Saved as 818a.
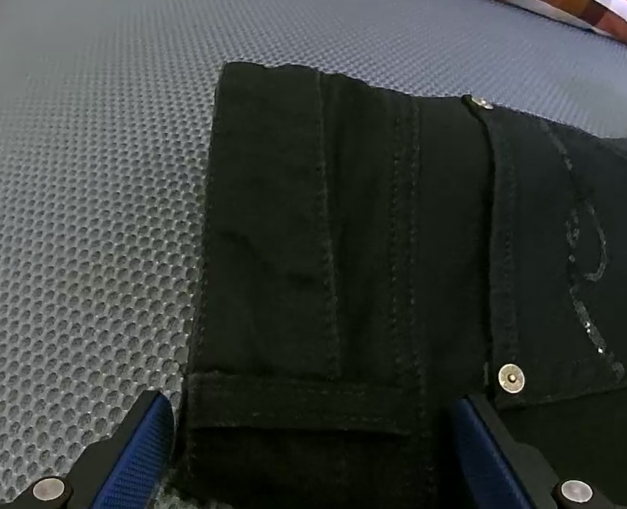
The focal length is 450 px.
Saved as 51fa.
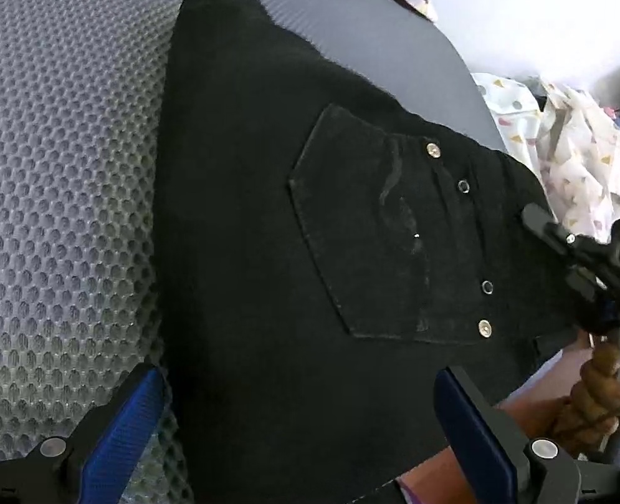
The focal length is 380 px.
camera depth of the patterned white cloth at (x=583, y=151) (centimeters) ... 76
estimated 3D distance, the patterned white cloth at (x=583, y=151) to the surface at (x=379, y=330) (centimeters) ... 96
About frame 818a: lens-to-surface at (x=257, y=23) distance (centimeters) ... 30
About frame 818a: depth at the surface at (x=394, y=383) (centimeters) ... 12
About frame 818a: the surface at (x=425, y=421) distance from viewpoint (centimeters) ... 11
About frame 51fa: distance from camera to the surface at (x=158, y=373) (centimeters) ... 11
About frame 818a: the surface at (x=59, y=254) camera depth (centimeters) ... 16
